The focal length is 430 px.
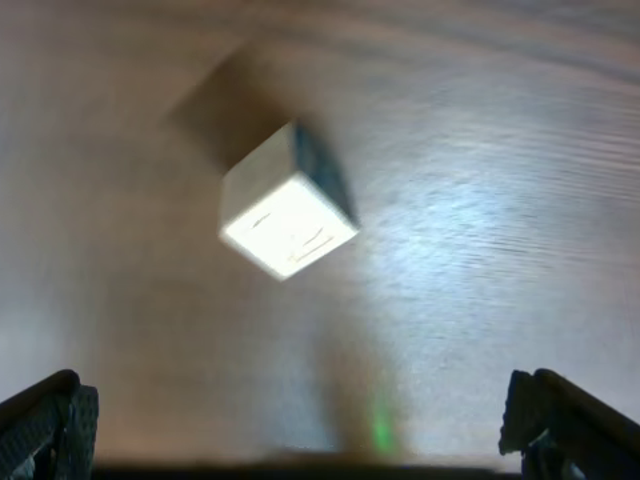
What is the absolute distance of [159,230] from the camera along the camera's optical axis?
0.159 metres

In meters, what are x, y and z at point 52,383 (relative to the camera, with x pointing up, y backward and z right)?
(-0.027, -0.077, -0.051)

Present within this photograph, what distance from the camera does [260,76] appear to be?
125 millimetres

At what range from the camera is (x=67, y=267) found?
0.547ft

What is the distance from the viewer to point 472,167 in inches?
6.10

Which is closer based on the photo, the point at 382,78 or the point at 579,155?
the point at 382,78

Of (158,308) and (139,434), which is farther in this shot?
(139,434)

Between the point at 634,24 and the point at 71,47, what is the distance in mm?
156

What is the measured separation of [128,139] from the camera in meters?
0.133

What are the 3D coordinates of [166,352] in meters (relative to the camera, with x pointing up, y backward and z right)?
(-0.057, -0.212, -0.078)

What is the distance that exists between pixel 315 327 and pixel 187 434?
0.136 m

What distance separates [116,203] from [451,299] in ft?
0.488

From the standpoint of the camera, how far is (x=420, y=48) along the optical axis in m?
0.125

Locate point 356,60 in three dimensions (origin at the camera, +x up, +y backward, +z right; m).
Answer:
(0.052, -0.125, 0.010)

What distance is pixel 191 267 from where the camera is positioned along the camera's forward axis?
0.174 m

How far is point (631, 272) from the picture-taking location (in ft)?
0.665

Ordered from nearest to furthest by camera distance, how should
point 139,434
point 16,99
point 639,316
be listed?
point 16,99 < point 639,316 < point 139,434

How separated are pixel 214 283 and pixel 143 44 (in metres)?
0.099

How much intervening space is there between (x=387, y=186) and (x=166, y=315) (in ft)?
0.375

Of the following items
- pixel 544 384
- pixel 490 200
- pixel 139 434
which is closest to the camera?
pixel 544 384

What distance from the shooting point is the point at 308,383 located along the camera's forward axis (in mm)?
244

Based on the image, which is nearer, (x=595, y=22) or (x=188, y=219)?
(x=595, y=22)

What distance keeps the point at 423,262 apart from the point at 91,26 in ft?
0.475
